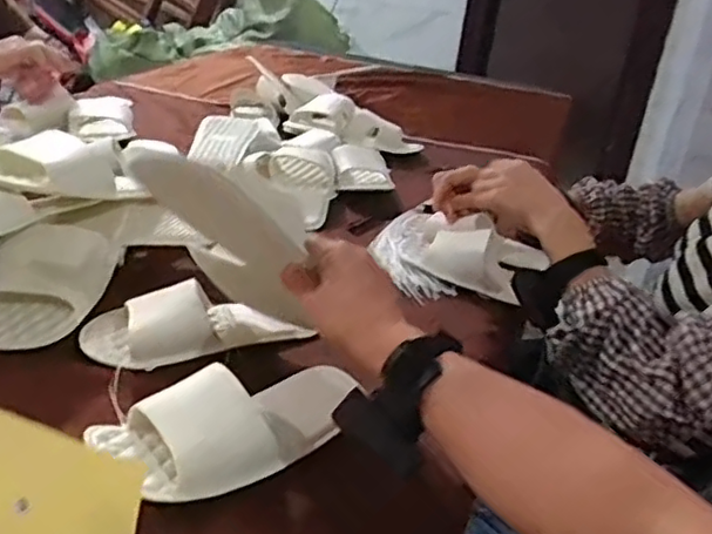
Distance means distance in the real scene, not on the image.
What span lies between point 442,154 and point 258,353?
767mm

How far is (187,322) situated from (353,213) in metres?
0.46

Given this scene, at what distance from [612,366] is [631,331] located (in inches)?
1.54

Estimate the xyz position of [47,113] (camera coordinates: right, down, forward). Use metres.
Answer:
(-0.512, -0.255, 1.194)

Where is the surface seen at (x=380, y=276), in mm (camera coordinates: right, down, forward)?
(19, 7, 561)

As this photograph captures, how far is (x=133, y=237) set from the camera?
32.76 inches

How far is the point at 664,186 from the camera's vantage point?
41.47 inches

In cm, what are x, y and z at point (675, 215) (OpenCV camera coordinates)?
(45.2, -7.3, 101.6)

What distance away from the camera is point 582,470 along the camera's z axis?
1.399 ft

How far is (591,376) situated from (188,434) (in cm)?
41.1

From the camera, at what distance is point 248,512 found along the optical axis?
0.51 metres

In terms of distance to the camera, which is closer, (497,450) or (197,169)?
(497,450)

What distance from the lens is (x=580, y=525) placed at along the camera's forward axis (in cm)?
41.7

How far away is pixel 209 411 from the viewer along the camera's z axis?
0.55 metres

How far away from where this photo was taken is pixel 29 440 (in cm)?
49.7

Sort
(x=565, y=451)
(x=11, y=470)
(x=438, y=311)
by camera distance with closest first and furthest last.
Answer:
(x=565, y=451) → (x=11, y=470) → (x=438, y=311)

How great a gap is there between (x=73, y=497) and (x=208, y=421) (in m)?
0.10

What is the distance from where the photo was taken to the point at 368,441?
1.688 feet

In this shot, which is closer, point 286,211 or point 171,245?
point 286,211

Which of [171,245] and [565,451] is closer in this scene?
[565,451]

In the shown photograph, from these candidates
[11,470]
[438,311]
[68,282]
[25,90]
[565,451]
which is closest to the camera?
[565,451]

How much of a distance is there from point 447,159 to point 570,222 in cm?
58.8

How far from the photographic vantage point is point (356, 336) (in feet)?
1.73
